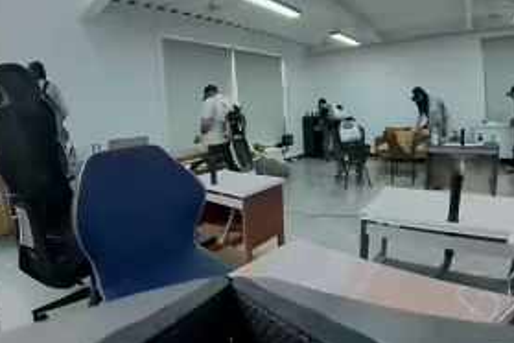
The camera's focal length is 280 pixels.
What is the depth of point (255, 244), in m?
1.59
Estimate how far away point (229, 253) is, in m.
1.91
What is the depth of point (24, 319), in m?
1.08
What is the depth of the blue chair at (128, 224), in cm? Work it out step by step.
True size ~ 43.5 cm
Edge pixels: (78, 241), (206, 198)
Size in pixels = sqrt((206 - 78)**2 + (241 - 198)**2) = 135 px
Depth = focal length * true size / size in pixels = 280 * 43.5 / 135 = 90.2 cm
